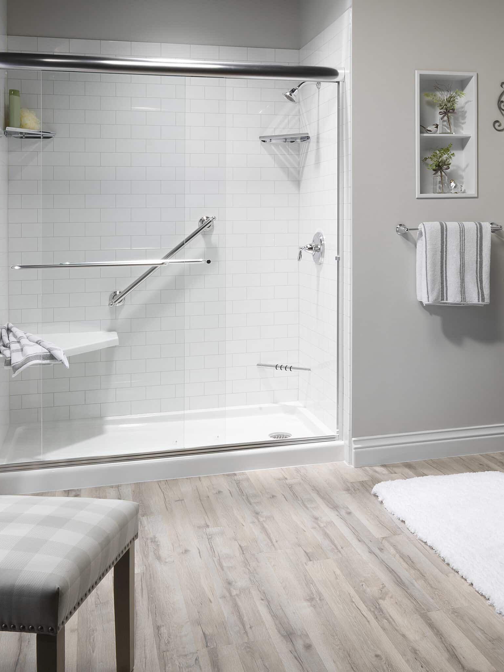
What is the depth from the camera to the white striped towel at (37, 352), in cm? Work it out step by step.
Opposite edges: (0, 353), (64, 353)
Actual size parallel to the image plane ≈ 29.9 cm
Apparent size = 64 − 0 = 64 px
Focal length ≈ 730 px
Depth = focal length × actual size / apparent size = 730 × 29.9 / 64 = 341.0 cm
